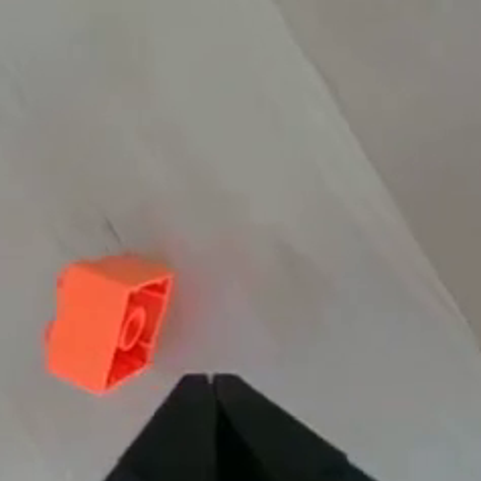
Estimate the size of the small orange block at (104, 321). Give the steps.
Real size ≈ 4.0 cm
Endpoints: (86, 388), (122, 257)
Size in pixels = √((122 − 86)² + (388 − 257)²) = 136 px
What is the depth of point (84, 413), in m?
0.224
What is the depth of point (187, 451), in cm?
7.7
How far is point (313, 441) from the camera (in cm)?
8.0
